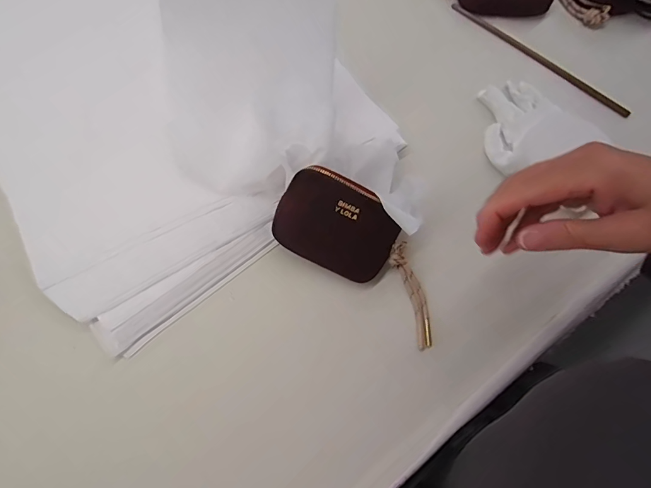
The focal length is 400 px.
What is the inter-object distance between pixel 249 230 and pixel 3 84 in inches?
13.21

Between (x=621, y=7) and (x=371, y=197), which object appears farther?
(x=621, y=7)

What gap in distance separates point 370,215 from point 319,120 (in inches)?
3.66

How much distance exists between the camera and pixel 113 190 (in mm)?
402

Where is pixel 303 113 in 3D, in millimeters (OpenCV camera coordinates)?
(-18, -110, 339)

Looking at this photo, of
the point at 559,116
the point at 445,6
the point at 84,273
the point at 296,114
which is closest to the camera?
the point at 296,114

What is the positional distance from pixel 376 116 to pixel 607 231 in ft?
0.87

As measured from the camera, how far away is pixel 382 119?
44.0cm

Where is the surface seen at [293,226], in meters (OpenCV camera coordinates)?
(-0.029, -0.016, 0.364)

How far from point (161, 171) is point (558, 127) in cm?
42.6

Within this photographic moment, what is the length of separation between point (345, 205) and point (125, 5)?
38.0 centimetres

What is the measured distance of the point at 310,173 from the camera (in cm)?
34.3

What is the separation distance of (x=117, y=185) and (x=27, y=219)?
91mm

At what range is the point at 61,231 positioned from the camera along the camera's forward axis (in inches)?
15.31

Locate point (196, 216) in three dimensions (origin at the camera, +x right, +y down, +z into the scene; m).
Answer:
(-0.128, -0.027, 0.396)

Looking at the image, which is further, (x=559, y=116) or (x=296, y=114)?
(x=559, y=116)

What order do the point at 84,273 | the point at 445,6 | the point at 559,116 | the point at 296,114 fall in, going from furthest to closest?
the point at 445,6
the point at 559,116
the point at 84,273
the point at 296,114

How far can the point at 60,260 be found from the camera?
377 mm

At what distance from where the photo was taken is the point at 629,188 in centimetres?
23.4

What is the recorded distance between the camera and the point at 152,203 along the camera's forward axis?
400 mm

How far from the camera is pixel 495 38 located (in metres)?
0.50

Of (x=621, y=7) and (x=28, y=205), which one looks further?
(x=621, y=7)

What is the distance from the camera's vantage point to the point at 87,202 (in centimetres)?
40.1
